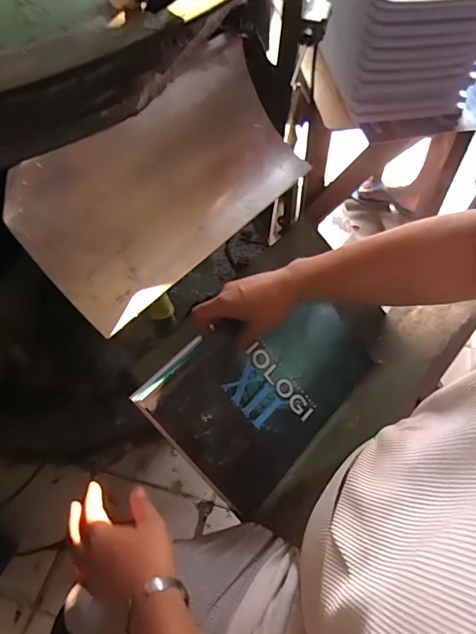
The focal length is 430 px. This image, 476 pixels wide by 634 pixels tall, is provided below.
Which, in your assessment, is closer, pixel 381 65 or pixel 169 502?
pixel 381 65

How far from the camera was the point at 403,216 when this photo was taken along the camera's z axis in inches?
55.31

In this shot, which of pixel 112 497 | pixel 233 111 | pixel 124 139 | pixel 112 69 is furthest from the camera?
pixel 112 497

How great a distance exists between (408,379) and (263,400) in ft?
0.658

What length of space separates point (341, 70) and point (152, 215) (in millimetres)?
424

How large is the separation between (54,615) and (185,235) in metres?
0.798

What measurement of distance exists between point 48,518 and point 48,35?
36.59 inches

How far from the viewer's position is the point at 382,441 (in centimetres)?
35.2

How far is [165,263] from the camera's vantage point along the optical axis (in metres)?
0.619

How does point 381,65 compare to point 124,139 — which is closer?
point 124,139

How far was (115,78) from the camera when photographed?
400 mm

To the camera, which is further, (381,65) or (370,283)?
(381,65)

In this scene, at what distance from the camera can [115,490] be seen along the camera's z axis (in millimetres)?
1004

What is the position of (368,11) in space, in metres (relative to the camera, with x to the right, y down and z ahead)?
(0.194, -0.456, 0.638)

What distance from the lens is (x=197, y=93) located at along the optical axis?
2.067 ft

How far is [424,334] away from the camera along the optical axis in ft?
2.201

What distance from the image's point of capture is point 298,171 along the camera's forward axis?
2.328ft

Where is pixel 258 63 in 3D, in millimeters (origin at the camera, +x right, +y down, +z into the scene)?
(50, -605, 1022)

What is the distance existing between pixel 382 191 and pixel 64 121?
1.183m

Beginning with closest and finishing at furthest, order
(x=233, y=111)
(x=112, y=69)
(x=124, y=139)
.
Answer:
(x=112, y=69) < (x=124, y=139) < (x=233, y=111)

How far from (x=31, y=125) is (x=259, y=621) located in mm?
524

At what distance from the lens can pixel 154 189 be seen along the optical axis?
0.625 m

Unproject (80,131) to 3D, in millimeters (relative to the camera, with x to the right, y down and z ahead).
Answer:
(-153, -181, 418)
